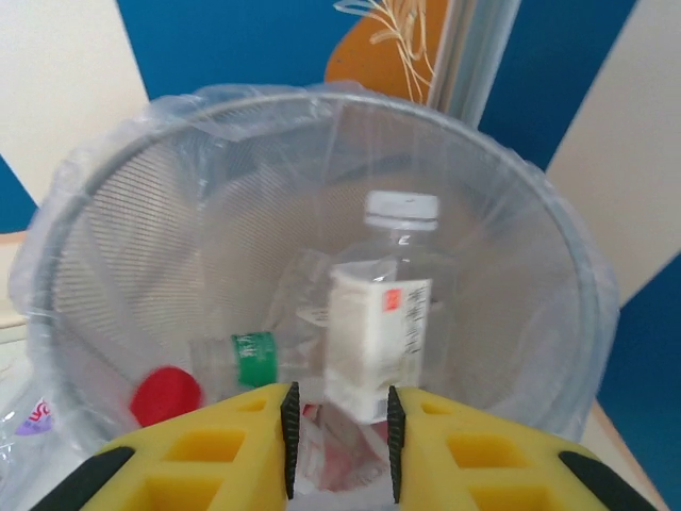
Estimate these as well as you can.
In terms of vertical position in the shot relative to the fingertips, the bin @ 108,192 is further up.
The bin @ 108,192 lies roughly 196 millimeters from the fingertips.
